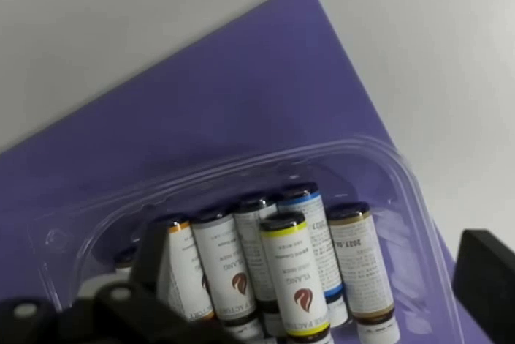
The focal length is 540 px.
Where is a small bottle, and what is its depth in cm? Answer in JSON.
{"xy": [369, 296], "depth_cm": 29.1}
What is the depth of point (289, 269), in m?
0.268
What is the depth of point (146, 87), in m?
0.304
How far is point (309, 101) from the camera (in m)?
0.301
